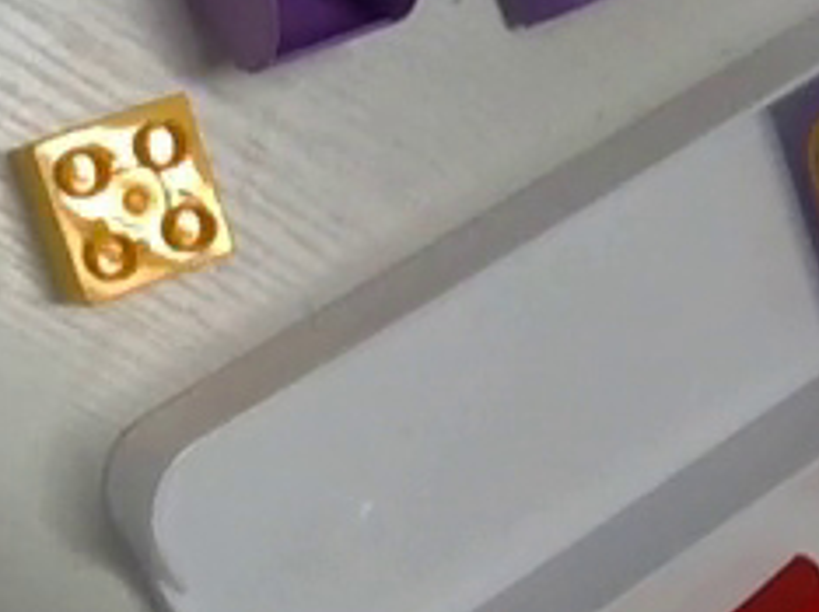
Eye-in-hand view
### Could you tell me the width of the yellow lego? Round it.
~3cm.

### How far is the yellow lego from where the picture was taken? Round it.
~26cm.

